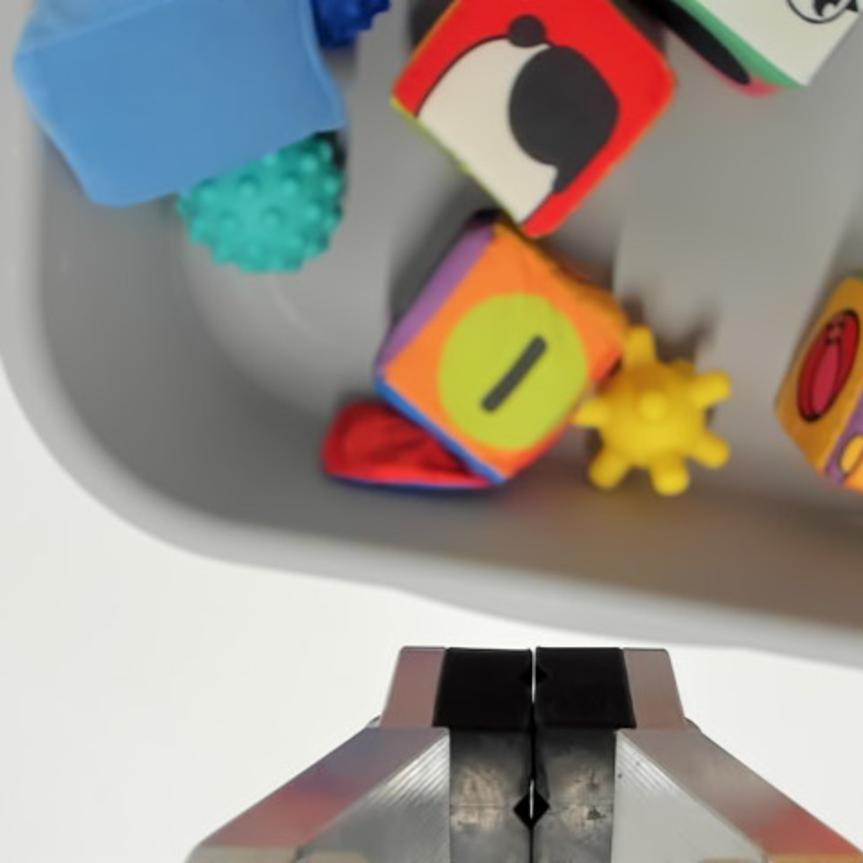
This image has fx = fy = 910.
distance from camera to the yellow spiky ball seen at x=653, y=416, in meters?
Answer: 0.382 m or so.
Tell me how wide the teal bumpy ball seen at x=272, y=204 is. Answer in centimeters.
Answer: Something like 6.3 cm.
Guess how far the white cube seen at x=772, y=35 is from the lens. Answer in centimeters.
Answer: 32.6 cm, roughly.
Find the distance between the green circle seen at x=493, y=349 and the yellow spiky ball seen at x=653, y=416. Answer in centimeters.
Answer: I get 7.3 cm.
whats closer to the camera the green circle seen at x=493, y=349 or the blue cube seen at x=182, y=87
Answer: The blue cube is closer.
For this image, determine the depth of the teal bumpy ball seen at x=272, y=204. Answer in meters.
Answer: Somewhere near 0.362 m.
